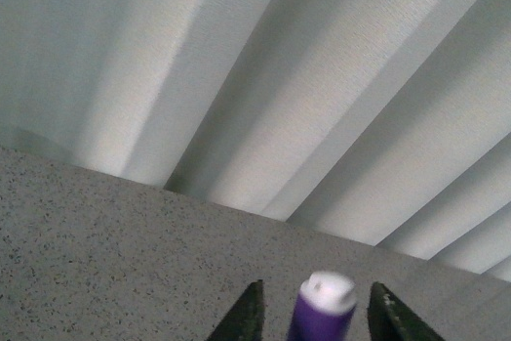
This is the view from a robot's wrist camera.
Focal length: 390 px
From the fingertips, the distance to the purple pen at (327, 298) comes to 0.01 meters.
